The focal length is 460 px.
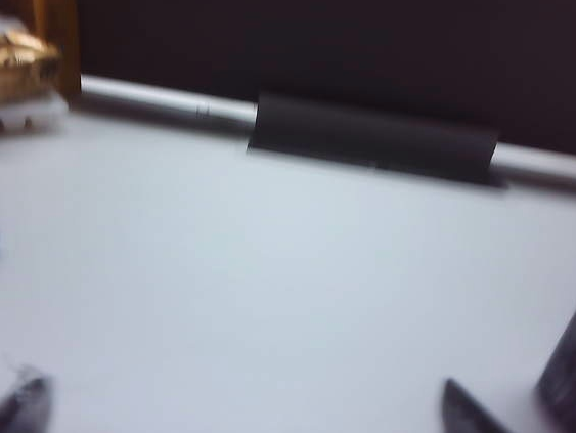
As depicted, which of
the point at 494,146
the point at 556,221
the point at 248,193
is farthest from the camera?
the point at 494,146

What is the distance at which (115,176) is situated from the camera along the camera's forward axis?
535 mm

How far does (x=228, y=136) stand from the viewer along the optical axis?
2.301 feet

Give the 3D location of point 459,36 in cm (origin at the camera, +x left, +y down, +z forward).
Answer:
(-24.8, -26.0, 67.2)

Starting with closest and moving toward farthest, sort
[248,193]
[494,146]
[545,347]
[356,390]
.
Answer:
[356,390] < [545,347] < [248,193] < [494,146]

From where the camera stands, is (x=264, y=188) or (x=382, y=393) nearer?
(x=382, y=393)

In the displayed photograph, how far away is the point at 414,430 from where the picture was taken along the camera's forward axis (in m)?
0.303

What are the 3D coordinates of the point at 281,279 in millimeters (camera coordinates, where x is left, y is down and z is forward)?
(6, 57, 417)

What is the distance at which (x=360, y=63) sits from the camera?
2.317 ft

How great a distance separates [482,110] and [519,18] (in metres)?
0.134

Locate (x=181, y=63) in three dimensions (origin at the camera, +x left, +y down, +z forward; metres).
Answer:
(0.169, -0.243, 0.737)

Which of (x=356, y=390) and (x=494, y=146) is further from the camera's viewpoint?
(x=494, y=146)

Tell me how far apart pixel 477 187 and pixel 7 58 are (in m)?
0.643

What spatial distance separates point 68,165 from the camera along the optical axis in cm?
54.2

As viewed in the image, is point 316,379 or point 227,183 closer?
point 316,379

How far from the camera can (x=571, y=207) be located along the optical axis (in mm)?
669

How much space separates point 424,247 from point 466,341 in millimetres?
139

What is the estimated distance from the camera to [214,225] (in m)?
0.476

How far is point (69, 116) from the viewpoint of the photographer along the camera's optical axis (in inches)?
26.58

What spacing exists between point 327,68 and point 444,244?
1.131 feet

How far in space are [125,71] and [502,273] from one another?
0.629 metres

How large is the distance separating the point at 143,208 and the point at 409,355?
0.298m

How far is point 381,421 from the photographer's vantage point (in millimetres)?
305
